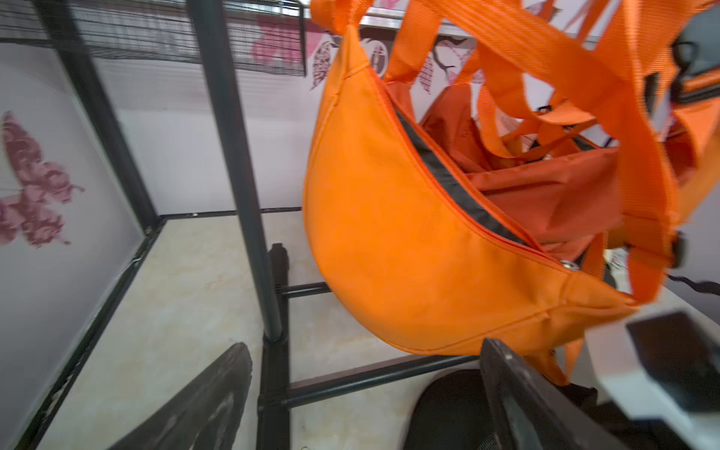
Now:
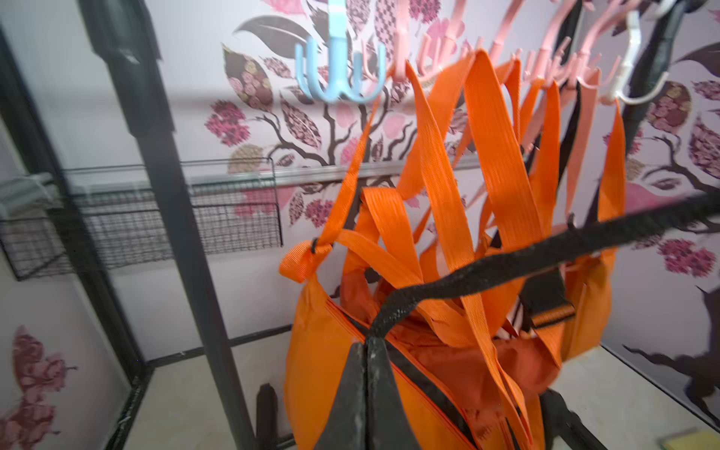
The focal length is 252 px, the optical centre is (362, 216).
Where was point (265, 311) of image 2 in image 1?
[280, 187]
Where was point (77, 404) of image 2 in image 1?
[87, 225]
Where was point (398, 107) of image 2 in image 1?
out of view
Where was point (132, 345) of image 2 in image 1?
[142, 192]
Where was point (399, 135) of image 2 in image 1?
out of view
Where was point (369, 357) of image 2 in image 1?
on the gripper
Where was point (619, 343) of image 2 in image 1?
hidden
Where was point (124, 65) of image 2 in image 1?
out of view
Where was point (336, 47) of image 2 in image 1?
out of view
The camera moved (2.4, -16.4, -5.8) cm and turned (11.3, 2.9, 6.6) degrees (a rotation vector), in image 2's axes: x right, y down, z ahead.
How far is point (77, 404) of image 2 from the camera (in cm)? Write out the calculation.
Match in image 1: (87, 225)
Lens distortion: small, but non-square pixels can throw off triangulation
Depth by eye ~ 45.5 cm
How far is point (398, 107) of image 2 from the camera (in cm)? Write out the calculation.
Match in image 1: out of view, so can't triangulate
Depth by eye ~ 65.0 cm
